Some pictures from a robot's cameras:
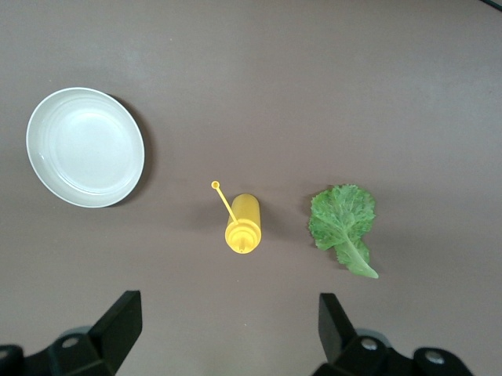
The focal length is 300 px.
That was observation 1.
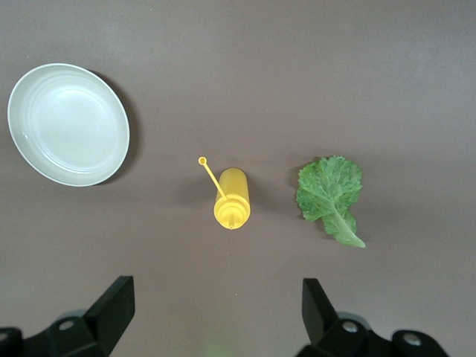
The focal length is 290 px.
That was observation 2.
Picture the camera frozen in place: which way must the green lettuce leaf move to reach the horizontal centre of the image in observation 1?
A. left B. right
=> A.
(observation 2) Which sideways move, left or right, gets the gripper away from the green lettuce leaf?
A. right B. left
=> B.
